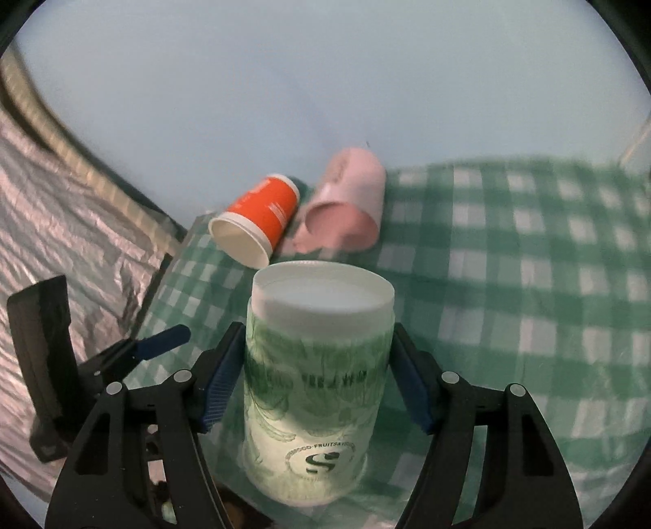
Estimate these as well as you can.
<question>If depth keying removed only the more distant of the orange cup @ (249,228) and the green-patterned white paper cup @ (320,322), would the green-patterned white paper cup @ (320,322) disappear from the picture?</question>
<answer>no</answer>
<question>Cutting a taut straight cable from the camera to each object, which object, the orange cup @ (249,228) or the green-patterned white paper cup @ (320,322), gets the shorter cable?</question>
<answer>the green-patterned white paper cup</answer>
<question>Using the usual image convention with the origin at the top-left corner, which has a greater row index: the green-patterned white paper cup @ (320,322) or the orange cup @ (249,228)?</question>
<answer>the green-patterned white paper cup</answer>
